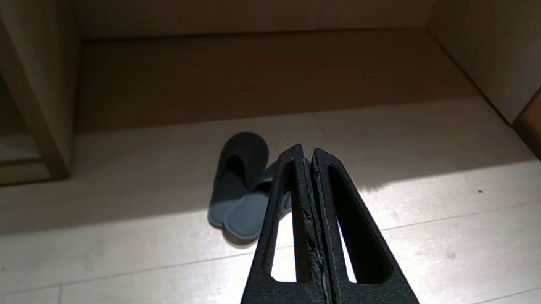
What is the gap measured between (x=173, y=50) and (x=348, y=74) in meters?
0.529

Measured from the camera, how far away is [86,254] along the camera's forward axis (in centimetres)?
75.8

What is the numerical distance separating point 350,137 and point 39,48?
716mm

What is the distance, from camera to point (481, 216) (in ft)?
2.974

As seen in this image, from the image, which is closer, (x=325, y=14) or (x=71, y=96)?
(x=71, y=96)

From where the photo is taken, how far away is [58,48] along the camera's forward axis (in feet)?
2.981

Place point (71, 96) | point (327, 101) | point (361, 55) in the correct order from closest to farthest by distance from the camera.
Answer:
point (71, 96), point (327, 101), point (361, 55)

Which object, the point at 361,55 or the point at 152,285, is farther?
the point at 361,55

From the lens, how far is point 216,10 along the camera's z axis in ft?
4.045

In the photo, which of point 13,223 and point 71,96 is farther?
point 71,96

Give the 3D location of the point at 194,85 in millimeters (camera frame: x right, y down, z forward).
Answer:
(-208, -183, 1115)

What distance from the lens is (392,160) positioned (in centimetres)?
99.8

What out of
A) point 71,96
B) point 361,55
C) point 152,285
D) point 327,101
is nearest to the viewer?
point 152,285

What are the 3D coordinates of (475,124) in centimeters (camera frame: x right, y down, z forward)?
(58.0, -7.7, 112.0)

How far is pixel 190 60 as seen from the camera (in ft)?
3.901

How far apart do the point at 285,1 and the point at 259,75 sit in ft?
0.892

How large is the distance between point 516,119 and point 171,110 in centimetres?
95.0

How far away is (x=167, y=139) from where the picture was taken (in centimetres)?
97.4

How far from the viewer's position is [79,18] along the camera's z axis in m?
1.153

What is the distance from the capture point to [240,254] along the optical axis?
788 mm

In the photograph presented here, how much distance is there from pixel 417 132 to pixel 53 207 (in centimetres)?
89.8

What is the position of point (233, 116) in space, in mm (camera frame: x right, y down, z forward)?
(-95, -91, 1047)

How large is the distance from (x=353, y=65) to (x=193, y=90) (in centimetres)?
50.7
